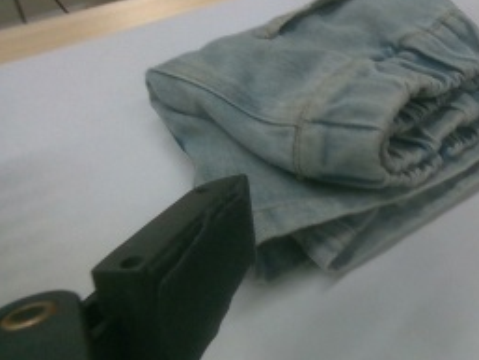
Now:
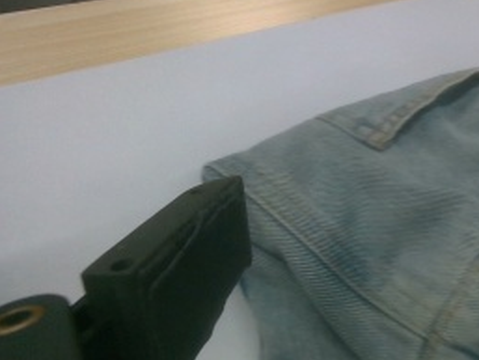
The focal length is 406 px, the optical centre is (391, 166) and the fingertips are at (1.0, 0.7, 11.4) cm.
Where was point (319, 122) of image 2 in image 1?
[228, 34]
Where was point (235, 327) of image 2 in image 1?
[173, 163]
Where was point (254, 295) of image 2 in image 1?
[188, 145]
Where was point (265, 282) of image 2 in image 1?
[196, 135]
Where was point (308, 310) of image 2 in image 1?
[225, 139]
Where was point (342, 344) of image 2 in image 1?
[247, 151]
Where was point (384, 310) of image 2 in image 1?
[271, 121]
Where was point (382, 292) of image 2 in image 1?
[270, 112]
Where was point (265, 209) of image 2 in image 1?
[187, 80]
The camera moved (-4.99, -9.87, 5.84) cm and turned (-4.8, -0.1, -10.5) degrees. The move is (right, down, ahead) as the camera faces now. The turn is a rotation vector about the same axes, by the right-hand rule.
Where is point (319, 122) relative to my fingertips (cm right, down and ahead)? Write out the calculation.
Same point in image 1: (228, 34)
Lens distortion: small
With the camera's turn undone = (228, 34) rotated by (4.8, 0.1, 10.5) degrees = (254, -33)
Parallax in y = -33 - 122 = -155 px
Pixels from centre = -33 - 166 = -199 px
Depth = (focal length * move down - pixels from centre * move ahead) / parallax = (406 * (-9.87) - (-199) * 5.84) / (-155) = (-4007.22 - (-1162.16)) / (-155) = -2845.06 / (-155) = 18.4 cm
Right of the camera = (x - centre x) * depth / focal length = (319 - 391) * 18.4 / 406 = -3.3 cm
Down from the camera = (y - centre y) * depth / focal length = (122 - 166) * 18.4 / 406 = -2.0 cm
Offset = (right, down, depth) - fingertips = (-3.3, -2.0, 18.4) - (1.0, 0.7, 11.4) = (-4.3, -2.7, 7.0) cm
Is that point where the fingertips would close? no
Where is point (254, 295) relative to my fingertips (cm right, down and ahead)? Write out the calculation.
Same point in image 1: (188, 145)
Lens distortion: small
With the camera's turn undone = (188, 145) rotated by (4.8, 0.1, 10.5) degrees = (197, 74)
Parallax in y = 74 - 295 = -221 px
Pixels from centre = 74 - 166 = -92 px
Depth = (focal length * move down - pixels from centre * move ahead) / parallax = (406 * (-9.87) - (-92) * 5.84) / (-221) = (-4007.22 - (-537.28)) / (-221) = -3469.94 / (-221) = 15.7 cm
Right of the camera = (x - centre x) * depth / focal length = (254 - 391) * 15.7 / 406 = -5.3 cm
Down from the camera = (y - centre y) * depth / focal length = (295 - 166) * 15.7 / 406 = 5.0 cm
Offset = (right, down, depth) - fingertips = (-5.3, 5.0, 15.7) - (1.0, 0.7, 11.4) = (-6.3, 4.3, 4.3) cm
Is that point where the fingertips would close? no
